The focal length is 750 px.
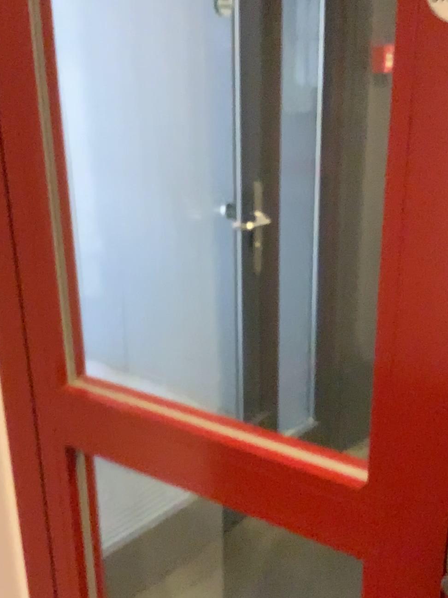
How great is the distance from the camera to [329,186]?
9.03 feet

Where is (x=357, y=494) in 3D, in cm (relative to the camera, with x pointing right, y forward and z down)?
(15, 81, 21)

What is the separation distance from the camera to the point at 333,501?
0.84 m

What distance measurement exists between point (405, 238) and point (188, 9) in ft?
3.55

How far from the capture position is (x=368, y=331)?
2.84m

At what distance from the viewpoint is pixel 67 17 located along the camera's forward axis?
291 cm

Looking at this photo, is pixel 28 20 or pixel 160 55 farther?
pixel 160 55

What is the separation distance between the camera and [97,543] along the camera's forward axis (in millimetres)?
1248

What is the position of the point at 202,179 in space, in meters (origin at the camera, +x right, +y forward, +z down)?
(-0.05, 1.66, -0.26)

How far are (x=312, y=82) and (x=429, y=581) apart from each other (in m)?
2.12

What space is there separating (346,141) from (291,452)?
1.96m

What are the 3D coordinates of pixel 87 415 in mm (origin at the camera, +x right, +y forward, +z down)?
(-193, 1055, 164)

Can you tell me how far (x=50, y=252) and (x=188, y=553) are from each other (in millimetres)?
1104

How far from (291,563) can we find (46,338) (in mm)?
1608

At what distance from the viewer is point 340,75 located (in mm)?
2616

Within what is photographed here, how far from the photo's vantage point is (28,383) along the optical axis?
1.11 meters

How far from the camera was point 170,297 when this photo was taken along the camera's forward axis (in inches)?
63.7

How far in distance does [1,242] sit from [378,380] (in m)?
0.57

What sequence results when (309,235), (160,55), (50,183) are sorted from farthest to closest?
(309,235) > (160,55) > (50,183)

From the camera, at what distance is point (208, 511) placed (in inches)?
77.4

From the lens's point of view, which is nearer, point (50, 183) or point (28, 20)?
point (28, 20)

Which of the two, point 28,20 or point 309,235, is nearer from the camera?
point 28,20

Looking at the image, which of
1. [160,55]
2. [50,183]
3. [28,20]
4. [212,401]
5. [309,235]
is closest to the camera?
[28,20]
